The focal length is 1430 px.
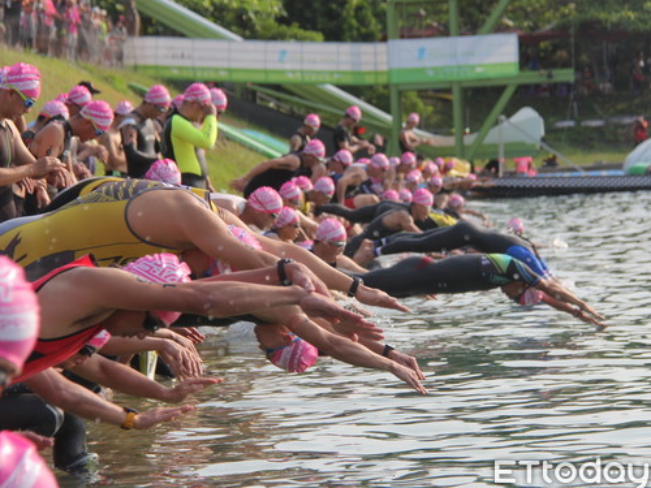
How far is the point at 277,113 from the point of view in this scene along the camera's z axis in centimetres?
4313

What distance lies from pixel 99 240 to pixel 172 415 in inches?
48.7

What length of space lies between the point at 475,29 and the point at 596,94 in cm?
616

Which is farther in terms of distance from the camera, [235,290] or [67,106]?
[67,106]

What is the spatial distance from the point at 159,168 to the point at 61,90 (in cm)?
1647

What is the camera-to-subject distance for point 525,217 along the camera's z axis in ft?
97.5

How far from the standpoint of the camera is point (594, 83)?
58.2 metres

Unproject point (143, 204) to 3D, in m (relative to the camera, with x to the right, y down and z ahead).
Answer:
(-0.93, -0.20, 7.33)

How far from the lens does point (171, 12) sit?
42431mm

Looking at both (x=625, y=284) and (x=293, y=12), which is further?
(x=293, y=12)

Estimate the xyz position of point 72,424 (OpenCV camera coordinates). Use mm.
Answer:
(-1358, 971, 7715)

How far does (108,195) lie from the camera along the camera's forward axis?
24.3ft

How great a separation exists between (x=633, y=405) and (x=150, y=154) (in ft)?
20.8

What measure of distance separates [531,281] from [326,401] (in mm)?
3592

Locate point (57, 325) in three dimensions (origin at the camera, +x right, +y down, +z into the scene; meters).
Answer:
(-1.12, 0.34, 6.01)

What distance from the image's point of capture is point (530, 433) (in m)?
8.53

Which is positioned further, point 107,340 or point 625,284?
point 625,284

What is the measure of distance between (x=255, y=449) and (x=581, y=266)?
11331mm

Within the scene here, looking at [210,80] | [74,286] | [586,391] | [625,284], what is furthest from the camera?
[210,80]

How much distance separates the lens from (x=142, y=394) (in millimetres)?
7401

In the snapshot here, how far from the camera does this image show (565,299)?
1311 centimetres

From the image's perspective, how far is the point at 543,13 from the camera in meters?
60.2

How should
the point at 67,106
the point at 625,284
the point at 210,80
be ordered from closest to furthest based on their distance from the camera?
the point at 67,106
the point at 625,284
the point at 210,80
